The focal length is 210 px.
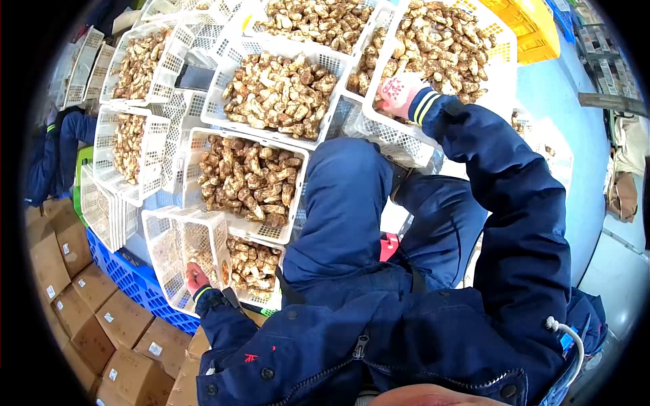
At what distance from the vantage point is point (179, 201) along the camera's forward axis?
2.593ft

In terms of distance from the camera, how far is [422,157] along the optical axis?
0.69 metres

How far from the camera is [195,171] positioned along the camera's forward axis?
662 mm

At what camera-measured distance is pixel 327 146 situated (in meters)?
0.37

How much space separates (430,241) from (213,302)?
0.55 metres

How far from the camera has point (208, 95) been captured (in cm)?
56.2

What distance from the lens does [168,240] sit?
2.051 feet

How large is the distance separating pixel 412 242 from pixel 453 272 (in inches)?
5.01

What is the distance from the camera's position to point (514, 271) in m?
0.16

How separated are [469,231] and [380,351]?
1.122ft

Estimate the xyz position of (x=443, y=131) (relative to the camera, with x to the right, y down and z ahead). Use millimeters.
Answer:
(159, -109, 278)

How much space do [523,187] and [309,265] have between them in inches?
15.96

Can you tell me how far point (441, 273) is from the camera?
1.368 feet

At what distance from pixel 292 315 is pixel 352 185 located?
0.22 m

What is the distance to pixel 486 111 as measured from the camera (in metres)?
0.22

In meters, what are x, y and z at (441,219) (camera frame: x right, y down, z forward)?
(0.229, 0.038, 0.434)

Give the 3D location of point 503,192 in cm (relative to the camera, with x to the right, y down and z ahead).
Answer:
(21.2, -1.4, 21.0)
